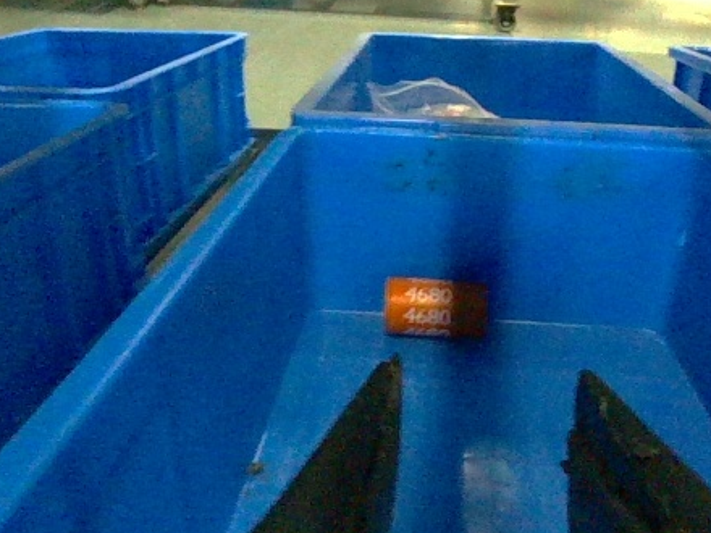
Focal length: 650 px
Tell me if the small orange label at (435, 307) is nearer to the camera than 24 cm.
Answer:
No
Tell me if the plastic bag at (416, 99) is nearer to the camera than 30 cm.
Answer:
No
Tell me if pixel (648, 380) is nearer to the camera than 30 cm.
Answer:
No
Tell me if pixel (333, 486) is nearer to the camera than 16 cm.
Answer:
Yes
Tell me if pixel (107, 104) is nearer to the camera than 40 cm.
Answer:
No
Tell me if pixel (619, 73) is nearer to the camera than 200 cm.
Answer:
Yes
